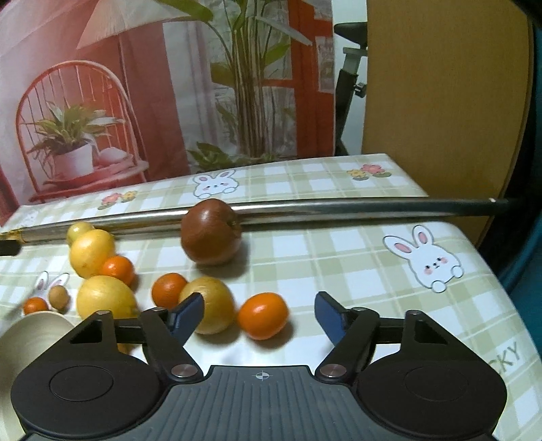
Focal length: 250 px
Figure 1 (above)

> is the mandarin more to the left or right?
Left.
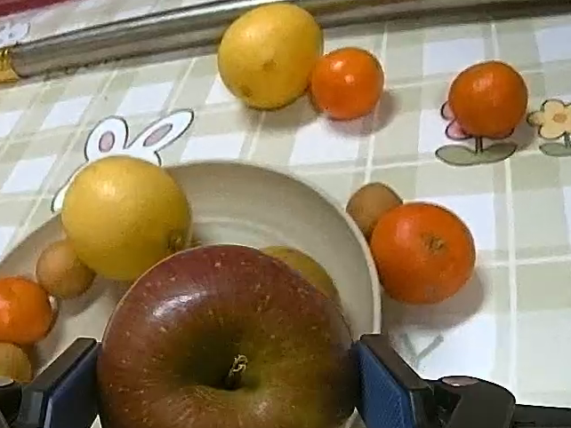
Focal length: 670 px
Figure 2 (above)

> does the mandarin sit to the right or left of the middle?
Right.
